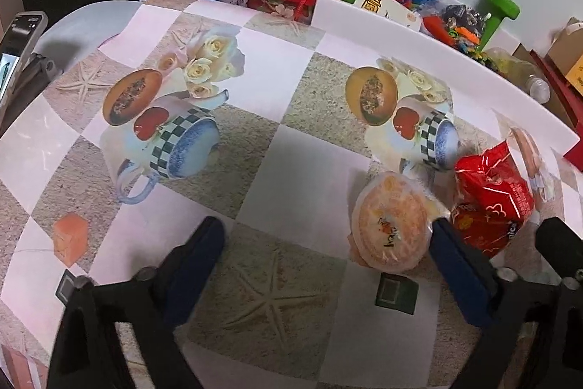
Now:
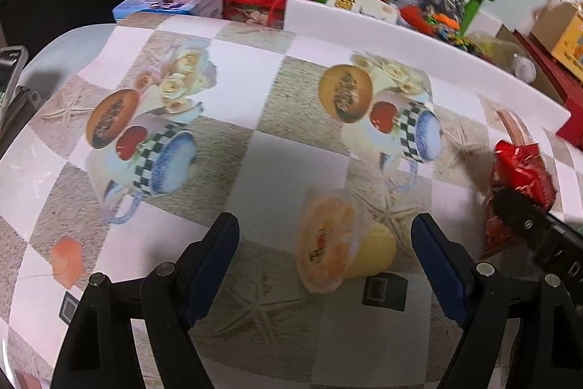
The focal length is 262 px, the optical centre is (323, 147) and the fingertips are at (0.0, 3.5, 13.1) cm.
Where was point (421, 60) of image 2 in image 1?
[442, 70]
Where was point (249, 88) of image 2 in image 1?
[277, 80]
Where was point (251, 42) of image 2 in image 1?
[280, 34]
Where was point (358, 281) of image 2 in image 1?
[372, 281]
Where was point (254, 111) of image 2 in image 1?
[280, 104]
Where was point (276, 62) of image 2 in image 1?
[305, 57]
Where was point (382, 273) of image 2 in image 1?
[395, 275]
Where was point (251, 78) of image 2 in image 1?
[279, 70]
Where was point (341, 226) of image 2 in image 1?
[360, 225]
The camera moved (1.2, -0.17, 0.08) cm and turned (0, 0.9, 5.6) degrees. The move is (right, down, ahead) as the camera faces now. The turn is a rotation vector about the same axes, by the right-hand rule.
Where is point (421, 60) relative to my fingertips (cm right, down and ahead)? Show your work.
In image 1: (442, 70)
Lens distortion: too large to triangulate
Estimated depth ≈ 24.2 cm
Right of the camera ≈ 9.9 cm
Down from the camera ≈ -8.8 cm
From the fingertips = (right, down, depth) - fingertips = (9.9, -8.8, 24.2) - (0.0, 3.5, 13.1) = (9.9, -12.3, 11.1) cm
Would closing now pinch that exact spot? no
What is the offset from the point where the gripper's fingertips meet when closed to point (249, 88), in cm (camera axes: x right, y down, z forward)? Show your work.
In image 1: (277, 80)
Lens distortion: too large to triangulate
Estimated depth ≈ 17.1 cm
Right of the camera ≈ -5.1 cm
Down from the camera ≈ -4.1 cm
From the fingertips = (right, down, depth) - fingertips = (-5.1, -4.1, 17.1) - (0.0, 3.5, 13.1) = (-5.1, -7.6, 4.0) cm
Would closing now pinch that exact spot? no
